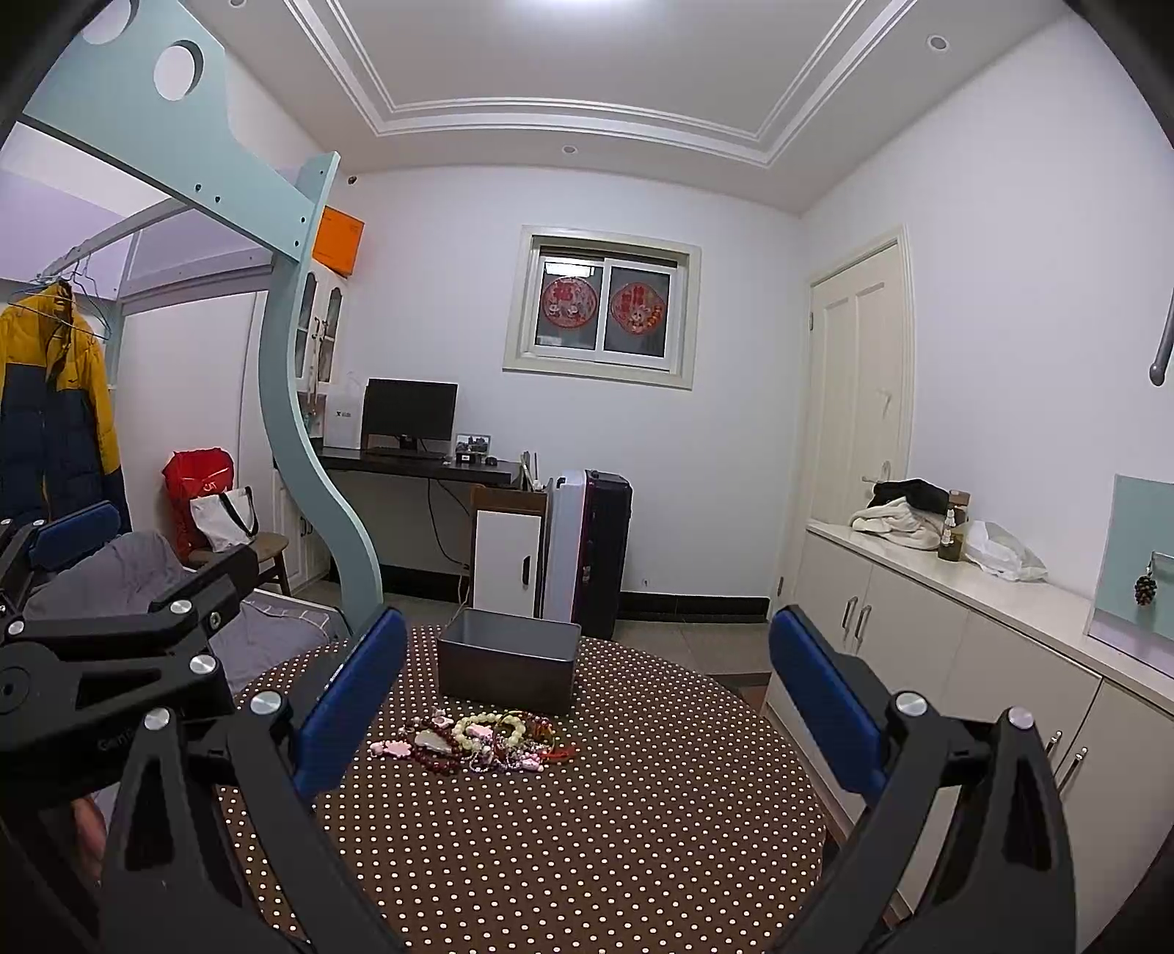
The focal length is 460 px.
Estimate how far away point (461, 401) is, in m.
2.33
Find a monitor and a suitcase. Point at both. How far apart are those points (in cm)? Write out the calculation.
Monitor: pixel (397, 409), depth ≈ 221.1 cm
Suitcase: pixel (588, 505), depth ≈ 187.0 cm
Offset in the image plane ≈ 110.2 cm
Depth offset = 221.1 − 187.0 = 34.1 cm
Distance = √(offset in the image plane² + depth offset²) = √(110.2² + 34.1²) = 115.4 cm
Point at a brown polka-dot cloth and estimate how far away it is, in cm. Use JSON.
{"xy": [679, 836], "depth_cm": 25.9}
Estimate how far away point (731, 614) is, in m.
2.51
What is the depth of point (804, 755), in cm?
109.3
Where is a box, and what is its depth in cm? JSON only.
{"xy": [503, 660], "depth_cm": 41.7}
